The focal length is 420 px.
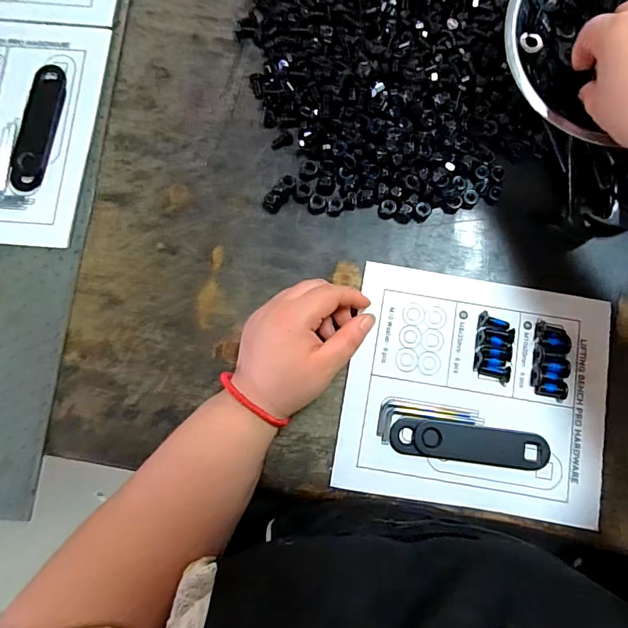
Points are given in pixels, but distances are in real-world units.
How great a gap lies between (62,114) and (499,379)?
1.577ft

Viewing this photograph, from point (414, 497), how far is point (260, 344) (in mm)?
183

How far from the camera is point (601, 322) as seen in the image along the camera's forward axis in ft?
1.16

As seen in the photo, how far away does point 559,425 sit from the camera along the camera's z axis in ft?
1.15

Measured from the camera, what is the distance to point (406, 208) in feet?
1.24

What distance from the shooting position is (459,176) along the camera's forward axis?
37.7 centimetres

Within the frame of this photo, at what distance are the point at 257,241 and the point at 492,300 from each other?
0.733ft

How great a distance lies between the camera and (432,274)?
38.2 cm

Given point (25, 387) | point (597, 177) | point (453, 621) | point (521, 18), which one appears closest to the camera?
point (453, 621)

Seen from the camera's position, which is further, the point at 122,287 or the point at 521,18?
the point at 122,287

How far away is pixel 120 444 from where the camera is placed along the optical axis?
397mm

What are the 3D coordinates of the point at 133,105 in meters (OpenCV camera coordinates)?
(-0.176, -0.209, 0.433)

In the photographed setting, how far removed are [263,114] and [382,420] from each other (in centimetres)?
31.0

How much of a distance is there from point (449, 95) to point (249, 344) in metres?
0.28

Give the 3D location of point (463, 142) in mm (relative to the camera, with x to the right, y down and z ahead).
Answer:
(144, -165, 379)

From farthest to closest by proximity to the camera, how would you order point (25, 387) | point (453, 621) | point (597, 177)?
1. point (25, 387)
2. point (597, 177)
3. point (453, 621)

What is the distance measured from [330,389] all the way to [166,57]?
36.9 centimetres

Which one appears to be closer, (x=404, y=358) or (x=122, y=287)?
(x=404, y=358)

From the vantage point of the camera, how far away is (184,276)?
0.41 metres

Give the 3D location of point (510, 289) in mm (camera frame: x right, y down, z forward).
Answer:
(182, -24, 370)

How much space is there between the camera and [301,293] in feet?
1.11

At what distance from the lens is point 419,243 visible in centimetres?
38.5

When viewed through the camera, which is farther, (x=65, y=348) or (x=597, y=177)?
(x=65, y=348)
